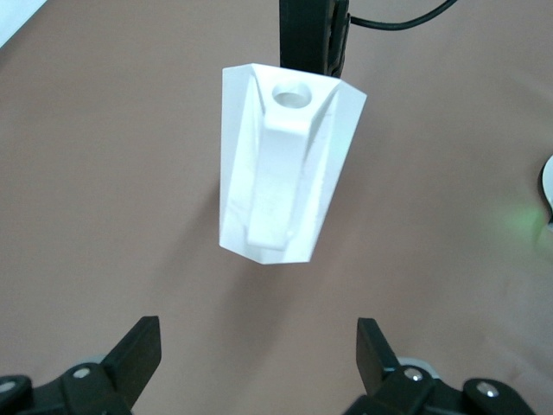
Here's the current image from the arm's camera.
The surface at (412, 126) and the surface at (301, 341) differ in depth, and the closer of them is the surface at (301, 341).
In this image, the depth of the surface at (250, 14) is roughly 25in.
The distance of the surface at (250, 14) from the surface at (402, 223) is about 19in.
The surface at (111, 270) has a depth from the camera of 21in.
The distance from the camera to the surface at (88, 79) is 22in.
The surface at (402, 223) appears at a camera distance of 23in.
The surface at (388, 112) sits 24in from the camera.
